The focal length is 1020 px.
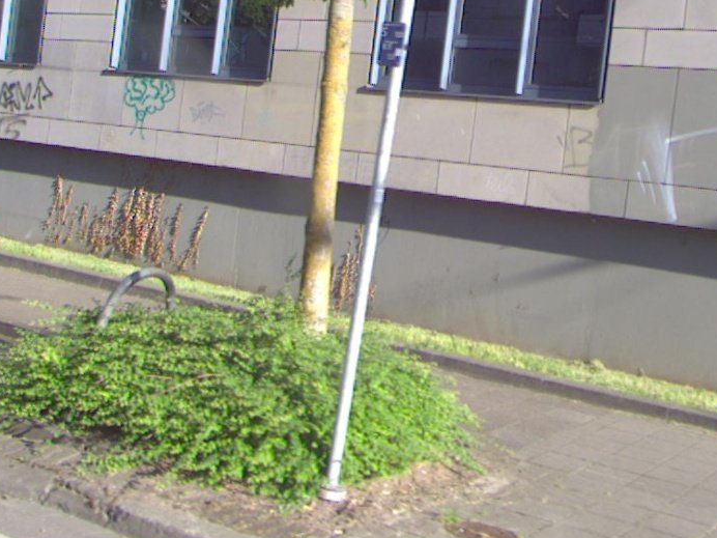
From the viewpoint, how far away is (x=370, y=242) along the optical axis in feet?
34.8

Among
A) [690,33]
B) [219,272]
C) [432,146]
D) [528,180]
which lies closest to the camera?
[690,33]

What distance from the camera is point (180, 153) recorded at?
11.9m

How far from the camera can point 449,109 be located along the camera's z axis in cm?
989

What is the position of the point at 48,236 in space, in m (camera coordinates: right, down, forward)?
(-3.99, -0.42, 13.50)

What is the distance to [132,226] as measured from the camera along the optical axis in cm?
1265

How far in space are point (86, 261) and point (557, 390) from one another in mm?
6278

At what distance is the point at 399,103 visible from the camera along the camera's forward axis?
33.5 ft

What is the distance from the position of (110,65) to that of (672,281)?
7396 millimetres

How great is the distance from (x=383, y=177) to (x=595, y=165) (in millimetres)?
2278

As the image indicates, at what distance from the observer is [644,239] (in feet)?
29.3

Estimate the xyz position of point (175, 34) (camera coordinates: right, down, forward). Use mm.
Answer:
(-2147, -2682, 12109)

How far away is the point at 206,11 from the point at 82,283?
15.7 ft

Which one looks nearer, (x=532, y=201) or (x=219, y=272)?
(x=532, y=201)

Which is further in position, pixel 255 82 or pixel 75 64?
pixel 75 64

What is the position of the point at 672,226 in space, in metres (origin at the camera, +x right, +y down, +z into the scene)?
(2.75, -0.36, 8.77)

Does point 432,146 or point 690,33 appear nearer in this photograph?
point 690,33

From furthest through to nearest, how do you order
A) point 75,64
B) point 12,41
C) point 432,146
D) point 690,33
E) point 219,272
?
point 12,41, point 75,64, point 219,272, point 432,146, point 690,33

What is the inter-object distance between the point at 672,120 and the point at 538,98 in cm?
130

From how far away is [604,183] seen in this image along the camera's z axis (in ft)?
29.5

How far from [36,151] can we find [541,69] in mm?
7298

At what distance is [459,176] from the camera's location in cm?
981

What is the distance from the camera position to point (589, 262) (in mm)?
9257
